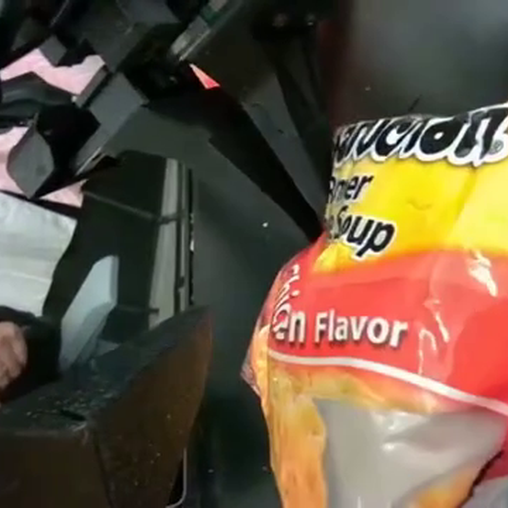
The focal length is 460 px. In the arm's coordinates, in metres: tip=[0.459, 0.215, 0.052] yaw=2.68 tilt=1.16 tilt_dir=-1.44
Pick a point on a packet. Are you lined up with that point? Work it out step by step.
Packet: pixel (432, 309)
Where the gripper would land if it went straight down: (358, 328)
Offset right in the picture ≈ 0.029 m
Offset up in the picture ≈ -0.007 m (measured parallel to the ground, though from here the point appears above the landing spot)
Picture right, in the arm's axes = (cos(yaw), sin(yaw)) = (cos(2.68), sin(2.68)) = (-0.895, 0.445)
Picture up, in the arm's axes = (-sin(yaw), cos(yaw)) = (-0.445, -0.895)
Move = offset right × picture right + offset up × picture up = 0.029 × (-0.895, 0.445) + (-0.007) × (-0.445, -0.895) = (-0.023, 0.019) m
Goal = tip + move = (0.459, 0.215) + (-0.023, 0.019) = (0.436, 0.234) m
Distance to move = √((-0.023)² + 0.019²) = 0.030 m
Lined up (within 0.02 m)? 0.030 ≥ 0.02, so no
